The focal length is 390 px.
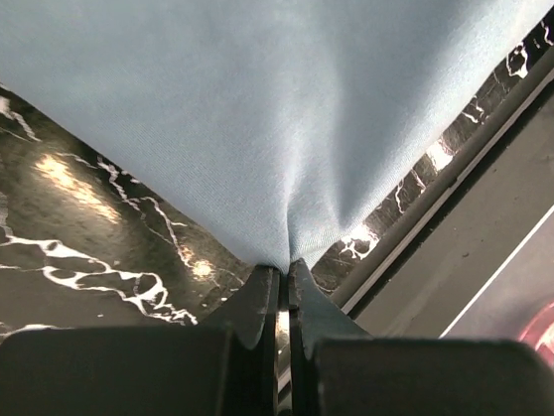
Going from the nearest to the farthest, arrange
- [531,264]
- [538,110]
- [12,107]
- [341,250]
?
[12,107]
[341,250]
[538,110]
[531,264]

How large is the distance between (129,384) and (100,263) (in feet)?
0.788

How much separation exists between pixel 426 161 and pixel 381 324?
0.163 metres

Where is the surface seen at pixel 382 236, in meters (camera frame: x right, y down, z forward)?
(0.093, 0.025, 0.338)

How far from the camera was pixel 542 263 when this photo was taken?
1.490ft

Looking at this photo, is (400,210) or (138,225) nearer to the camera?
(138,225)

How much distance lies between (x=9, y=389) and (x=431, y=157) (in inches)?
13.39

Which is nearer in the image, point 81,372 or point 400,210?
point 81,372

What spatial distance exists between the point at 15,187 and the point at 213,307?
15.1 cm

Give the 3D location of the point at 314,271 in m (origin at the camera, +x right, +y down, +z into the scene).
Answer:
(0.031, 0.053, 0.320)

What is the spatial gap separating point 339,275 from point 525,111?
241mm

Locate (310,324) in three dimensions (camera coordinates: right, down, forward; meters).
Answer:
(0.007, 0.025, 0.081)

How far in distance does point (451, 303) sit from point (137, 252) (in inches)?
12.76

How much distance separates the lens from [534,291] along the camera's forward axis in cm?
46.9

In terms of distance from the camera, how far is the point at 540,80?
0.355 meters

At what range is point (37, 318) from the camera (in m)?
0.244

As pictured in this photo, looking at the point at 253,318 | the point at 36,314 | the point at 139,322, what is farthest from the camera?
the point at 139,322

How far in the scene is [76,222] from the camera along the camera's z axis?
0.235 metres

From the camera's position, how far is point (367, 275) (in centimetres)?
34.9

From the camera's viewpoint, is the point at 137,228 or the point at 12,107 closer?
the point at 12,107

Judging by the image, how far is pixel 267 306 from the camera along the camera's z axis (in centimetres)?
9.3

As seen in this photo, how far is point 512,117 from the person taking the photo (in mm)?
356

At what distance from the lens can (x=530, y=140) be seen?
37.1 centimetres
